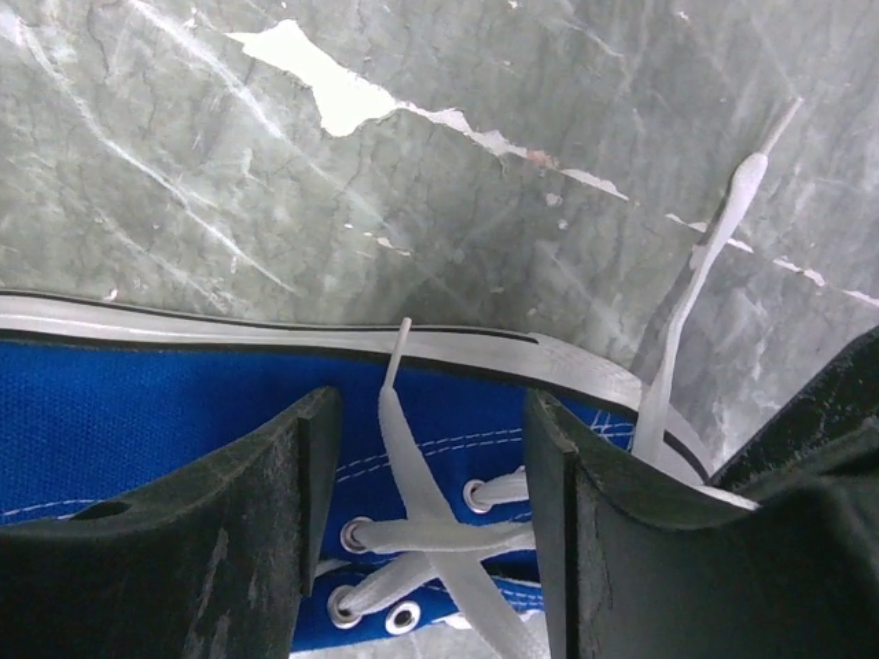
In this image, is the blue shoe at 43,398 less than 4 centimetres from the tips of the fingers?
No

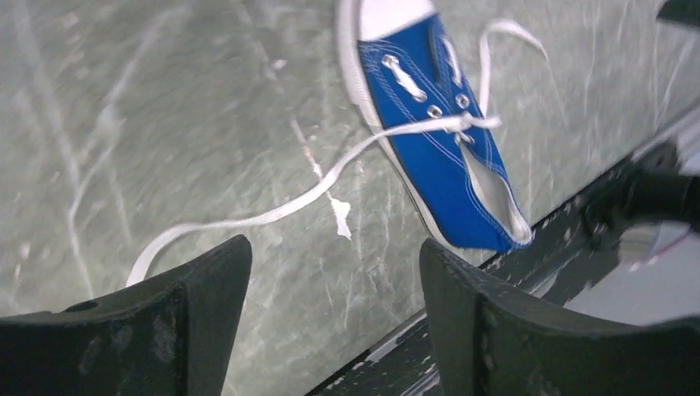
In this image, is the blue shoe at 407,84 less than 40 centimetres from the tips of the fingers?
Yes

